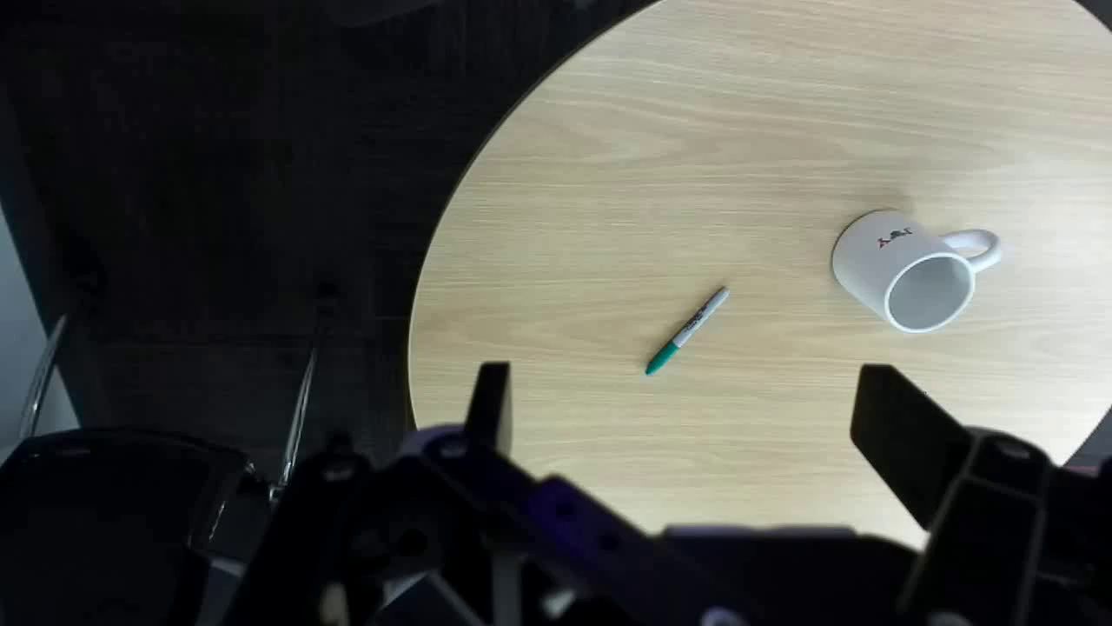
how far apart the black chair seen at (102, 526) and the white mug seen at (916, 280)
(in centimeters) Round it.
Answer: Roughly 120 cm.
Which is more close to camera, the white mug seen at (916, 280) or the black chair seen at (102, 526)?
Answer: The white mug.
